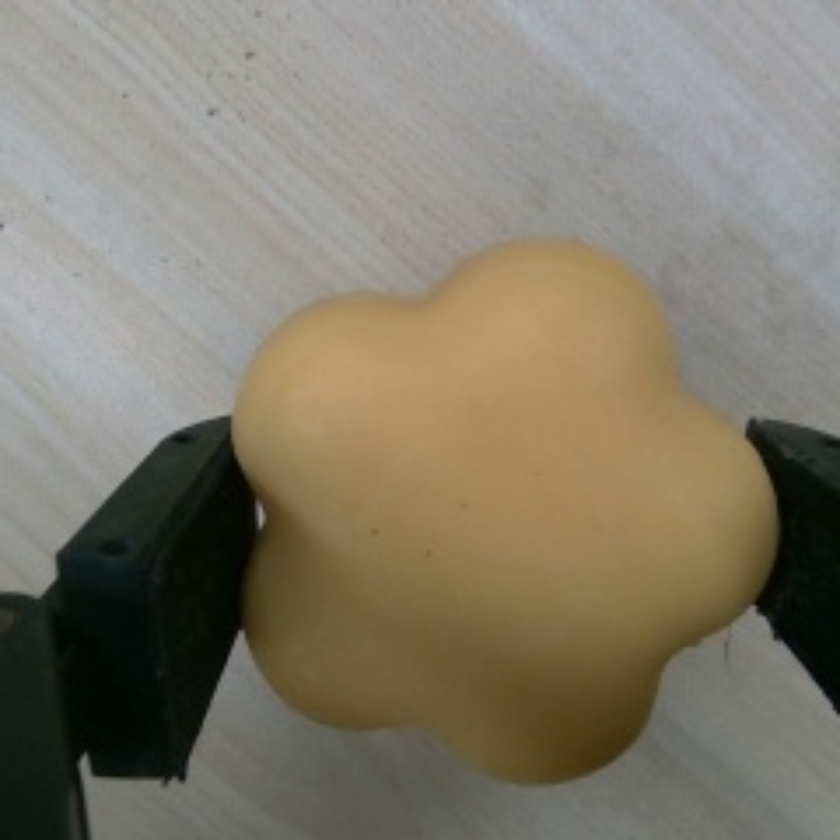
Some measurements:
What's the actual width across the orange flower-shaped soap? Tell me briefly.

Close to 5.9 cm.

